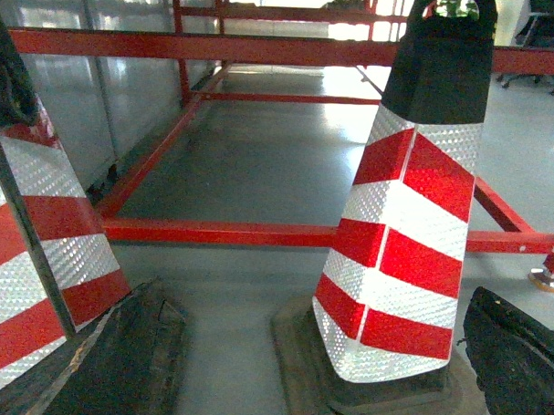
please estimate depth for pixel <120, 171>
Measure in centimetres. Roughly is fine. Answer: I'd say 137 centimetres.
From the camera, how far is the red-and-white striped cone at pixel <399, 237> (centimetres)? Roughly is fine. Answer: About 49 centimetres from the camera.
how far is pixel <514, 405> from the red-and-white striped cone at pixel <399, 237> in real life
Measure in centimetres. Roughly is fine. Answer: Roughly 43 centimetres.
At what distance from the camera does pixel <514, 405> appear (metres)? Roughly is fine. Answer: That's 0.08 metres.
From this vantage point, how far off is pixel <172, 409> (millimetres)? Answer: The depth is 632 millimetres.
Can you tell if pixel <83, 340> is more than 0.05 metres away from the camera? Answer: yep
